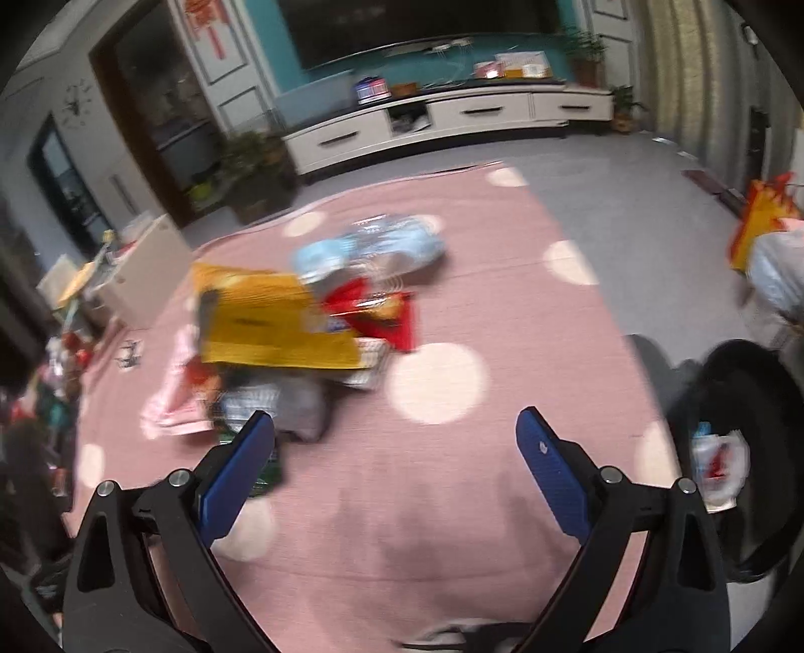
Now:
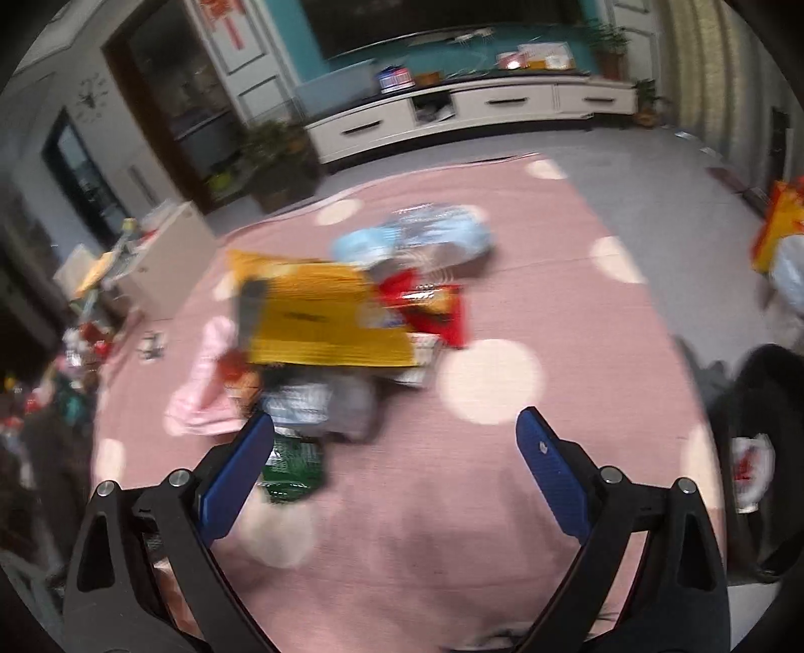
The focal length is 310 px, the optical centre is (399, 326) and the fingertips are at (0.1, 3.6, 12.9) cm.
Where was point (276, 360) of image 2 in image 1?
[226, 360]
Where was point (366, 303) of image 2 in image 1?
[308, 309]
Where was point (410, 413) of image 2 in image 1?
[357, 413]
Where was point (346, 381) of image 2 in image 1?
[295, 382]
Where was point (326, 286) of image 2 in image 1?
[271, 294]
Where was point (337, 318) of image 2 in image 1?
[282, 324]
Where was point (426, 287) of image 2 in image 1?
[379, 295]
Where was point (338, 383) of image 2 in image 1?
[287, 384]
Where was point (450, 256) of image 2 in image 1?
[400, 265]
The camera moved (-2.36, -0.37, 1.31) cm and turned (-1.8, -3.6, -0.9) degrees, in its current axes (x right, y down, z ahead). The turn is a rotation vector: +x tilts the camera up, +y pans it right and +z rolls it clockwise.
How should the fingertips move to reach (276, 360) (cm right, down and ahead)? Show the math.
In image 1: (226, 360)
Lens distortion: too large to triangulate
Depth by eye ≈ 13.8 cm
Right of the camera ≈ -5.8 cm
Down from the camera ≈ 1.6 cm
From the fingertips = (right, down, depth) − fingertips = (-5.8, 1.6, 13.8) − (0.1, 3.6, 12.9) = (-5.9, -2.0, 0.9) cm
Is that point where the fingertips would close? no
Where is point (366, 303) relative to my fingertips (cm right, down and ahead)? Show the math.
In image 1: (308, 309)
Lens distortion: small
With the camera's turn undone = (308, 309) rotated by (1.8, 3.6, 0.9) degrees = (329, 298)
Parallax in x = 329 − 366 = -37 px
Pixels from centre = 329 − 399 = -70 px
Depth = (focal length × move right − pixels from centre × move ahead) ÷ parallax = (310 × (-2.36) − (-70) × 1.31) ÷ (-37) = (-731.6 − (-91.7)) ÷ (-37) = -639.9 ÷ (-37) = 17.3 cm
Right of the camera = (x − centre x) × depth ÷ focal length = (366 − 399) × 17.3 ÷ 310 = -1.8 cm
Down from the camera = (y − centre y) × depth ÷ focal length = (303 − 326) × 17.3 ÷ 310 = -1.3 cm
From the fingertips = (right, down, depth) − fingertips = (-1.8, -1.3, 17.3) − (0.1, 3.6, 12.9) = (-1.9, -4.9, 4.4) cm
Is that point where the fingertips would close? no
